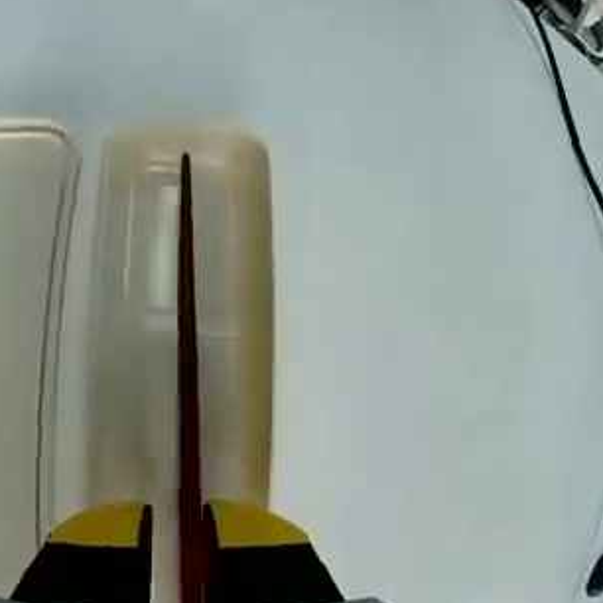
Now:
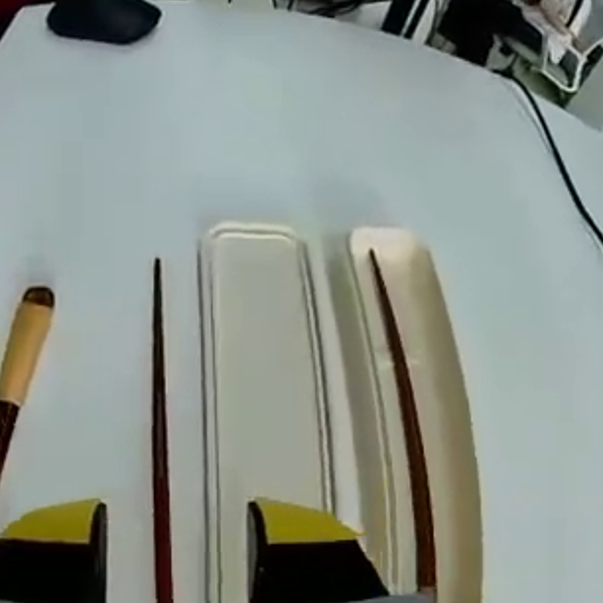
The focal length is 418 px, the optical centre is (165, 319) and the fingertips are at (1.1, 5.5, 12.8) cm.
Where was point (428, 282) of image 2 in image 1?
[255, 204]
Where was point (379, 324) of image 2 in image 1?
[169, 260]
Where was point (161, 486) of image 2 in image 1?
out of view
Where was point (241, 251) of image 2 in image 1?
out of view
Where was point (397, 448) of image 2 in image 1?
[160, 428]
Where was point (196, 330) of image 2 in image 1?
out of view
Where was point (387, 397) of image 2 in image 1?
[155, 362]
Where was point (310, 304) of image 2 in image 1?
[63, 226]
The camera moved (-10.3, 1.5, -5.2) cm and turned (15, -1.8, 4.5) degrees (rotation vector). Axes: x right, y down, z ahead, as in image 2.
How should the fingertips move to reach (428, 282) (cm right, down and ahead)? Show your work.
In image 1: (255, 204)
Lens distortion: too large to triangulate
Depth by eye ≈ 18.1 cm
Right of the camera ≈ 13.3 cm
Down from the camera ≈ -1.9 cm
Offset = (right, down, depth) - fingertips = (13.3, -1.9, 18.1) - (1.1, 5.5, 12.8) = (12.2, -7.4, 5.3) cm
Between the fingers? no
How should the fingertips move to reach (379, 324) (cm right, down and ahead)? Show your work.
In image 1: (169, 260)
Lens distortion: too large to triangulate
Depth by eye ≈ 18.6 cm
Right of the camera ≈ 10.5 cm
Down from the camera ≈ 0.2 cm
Offset = (right, down, depth) - fingertips = (10.5, 0.2, 18.6) - (1.1, 5.5, 12.8) = (9.4, -5.3, 5.8) cm
Between the fingers? no
